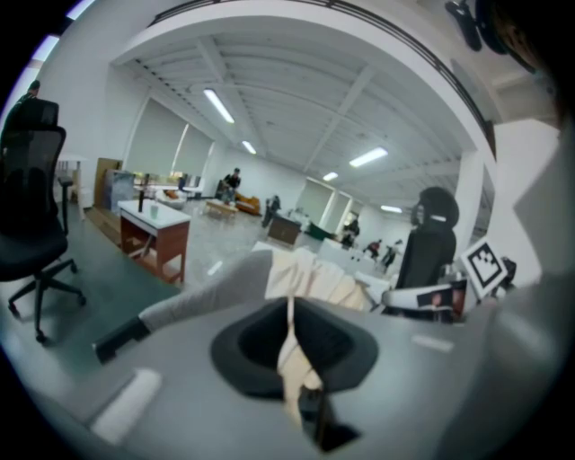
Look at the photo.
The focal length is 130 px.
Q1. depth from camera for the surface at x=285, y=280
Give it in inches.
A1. 12.0 in.

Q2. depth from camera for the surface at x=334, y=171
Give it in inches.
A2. 179.4 in.

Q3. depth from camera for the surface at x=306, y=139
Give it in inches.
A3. 124.7 in.

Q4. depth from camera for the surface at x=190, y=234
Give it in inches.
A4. 89.4 in.

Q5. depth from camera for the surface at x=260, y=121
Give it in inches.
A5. 114.0 in.

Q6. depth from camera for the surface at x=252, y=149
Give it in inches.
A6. 172.9 in.

